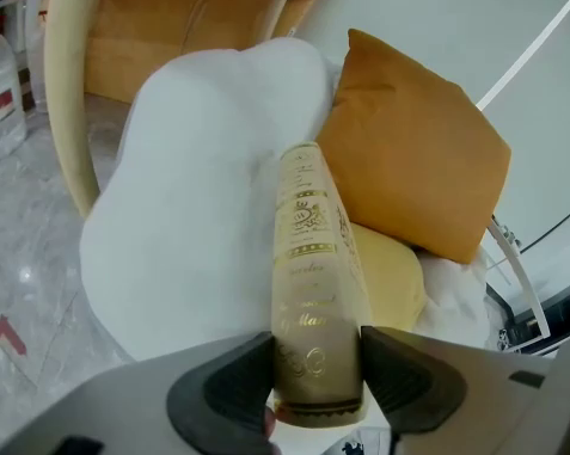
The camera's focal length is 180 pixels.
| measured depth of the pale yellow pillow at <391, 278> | 290 millimetres. |
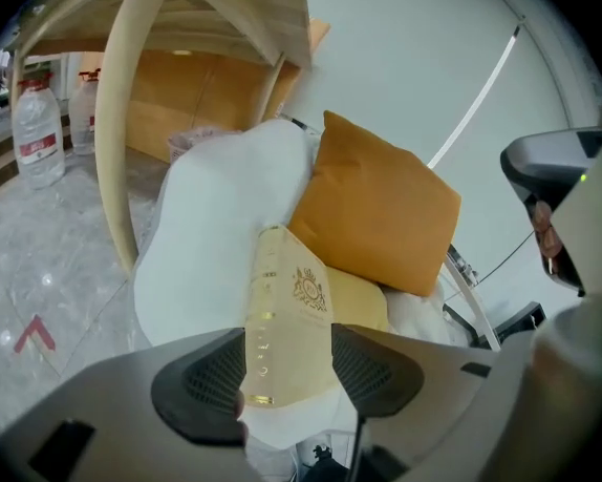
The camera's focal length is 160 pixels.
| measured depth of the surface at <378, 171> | 320 millimetres. |
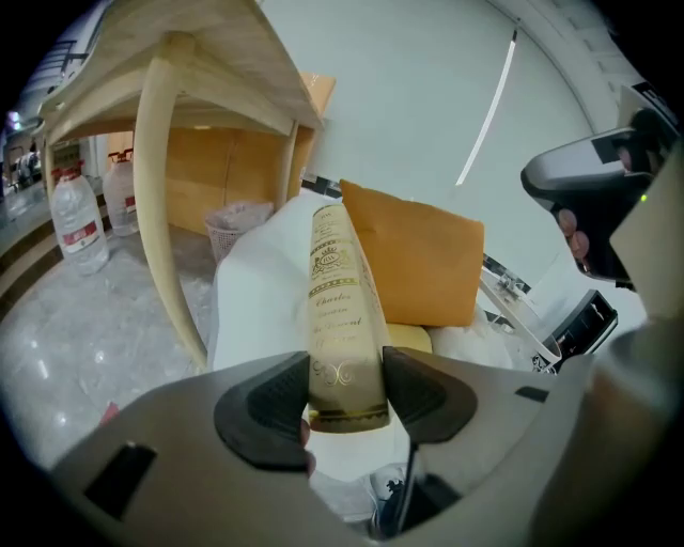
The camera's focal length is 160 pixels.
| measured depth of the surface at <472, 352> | 404 millimetres. |
